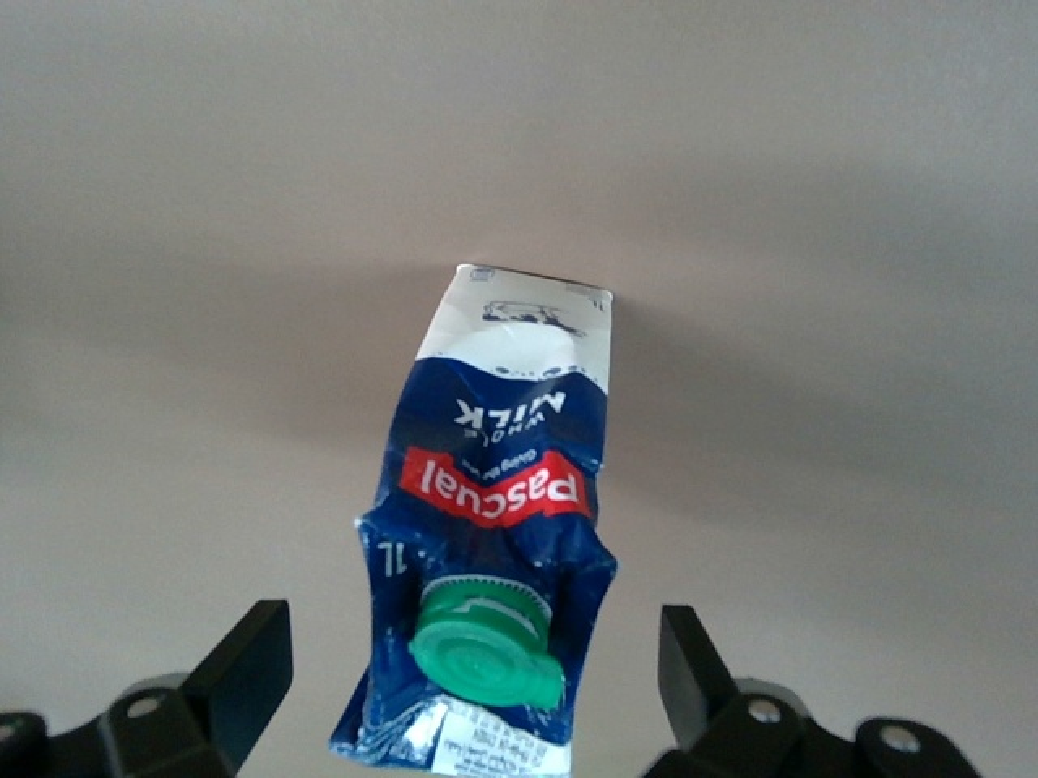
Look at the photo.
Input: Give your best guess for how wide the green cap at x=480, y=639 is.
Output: 31 mm
